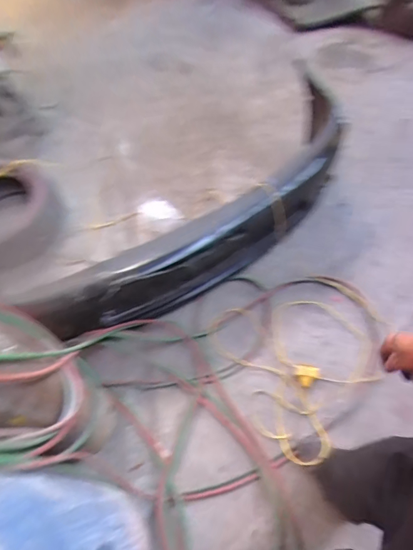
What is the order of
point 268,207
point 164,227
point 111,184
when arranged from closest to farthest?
point 268,207 < point 164,227 < point 111,184

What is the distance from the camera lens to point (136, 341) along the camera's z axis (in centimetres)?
133.3

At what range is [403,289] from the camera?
1415 millimetres

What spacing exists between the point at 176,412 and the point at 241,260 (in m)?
0.610

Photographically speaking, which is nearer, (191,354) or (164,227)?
(191,354)

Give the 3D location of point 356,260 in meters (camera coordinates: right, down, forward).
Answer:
(0.599, -0.056, 1.466)

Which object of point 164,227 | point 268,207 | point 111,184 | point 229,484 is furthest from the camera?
point 111,184

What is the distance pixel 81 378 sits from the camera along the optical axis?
1.030 metres

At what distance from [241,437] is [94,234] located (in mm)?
1080

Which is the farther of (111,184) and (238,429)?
(111,184)

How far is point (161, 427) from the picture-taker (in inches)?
49.66

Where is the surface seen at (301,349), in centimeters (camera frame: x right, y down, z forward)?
(34.2, 26.8, 131.9)

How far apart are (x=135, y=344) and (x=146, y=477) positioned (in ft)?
1.412

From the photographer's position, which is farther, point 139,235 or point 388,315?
point 139,235

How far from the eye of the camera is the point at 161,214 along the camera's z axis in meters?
1.626

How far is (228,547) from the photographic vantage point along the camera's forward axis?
107.1 cm

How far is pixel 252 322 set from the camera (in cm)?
137.6

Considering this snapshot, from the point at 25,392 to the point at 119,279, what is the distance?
438 mm

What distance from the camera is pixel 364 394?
1266mm

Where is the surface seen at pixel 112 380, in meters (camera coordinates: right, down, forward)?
(-0.326, 0.370, 1.284)

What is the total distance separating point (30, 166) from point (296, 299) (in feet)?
4.385

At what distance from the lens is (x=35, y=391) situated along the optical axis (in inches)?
33.10

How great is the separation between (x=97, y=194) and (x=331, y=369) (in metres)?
1.327
